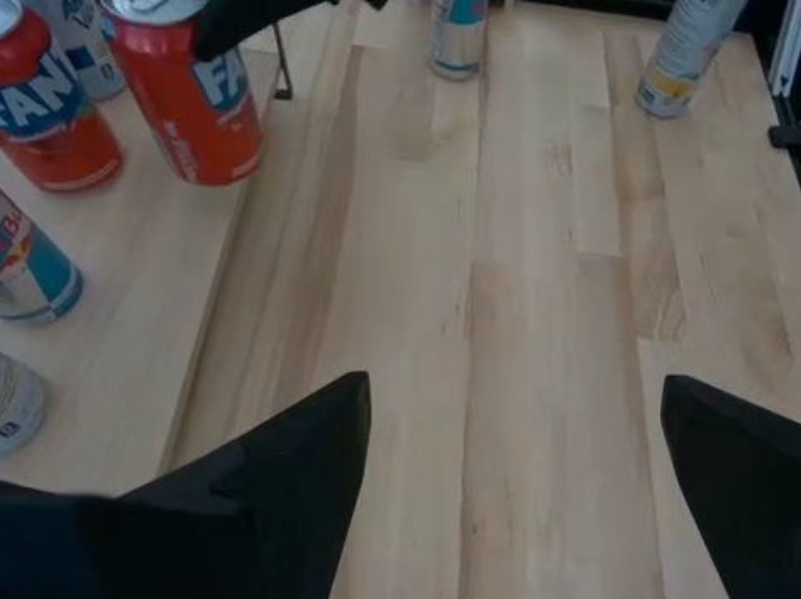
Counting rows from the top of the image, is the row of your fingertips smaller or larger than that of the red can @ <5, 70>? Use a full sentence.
The row number is larger for the fingertips.
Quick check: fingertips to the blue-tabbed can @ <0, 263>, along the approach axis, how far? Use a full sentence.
Counting only the direction the gripper points, the blue-tabbed can @ <0, 263> is ahead of the jaw tips by 19.0cm.
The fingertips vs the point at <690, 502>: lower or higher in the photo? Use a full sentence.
The fingertips are higher in the photo.
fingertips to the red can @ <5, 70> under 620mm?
yes
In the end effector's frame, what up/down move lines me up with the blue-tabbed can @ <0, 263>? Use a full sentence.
In the gripper's frame, the vertical correction needed to align with the blue-tabbed can @ <0, 263> is 2.2cm down.
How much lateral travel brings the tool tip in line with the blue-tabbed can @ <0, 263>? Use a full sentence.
Measured sideways from the fingers, the position of the blue-tabbed can @ <0, 263> is 27.4cm left.
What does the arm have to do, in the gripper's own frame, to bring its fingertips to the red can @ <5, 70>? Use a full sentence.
Measured from the fingertips in the end effector's frame, the red can @ <5, 70> lies 28.3cm left, 7.8cm up and 24.1cm forward.
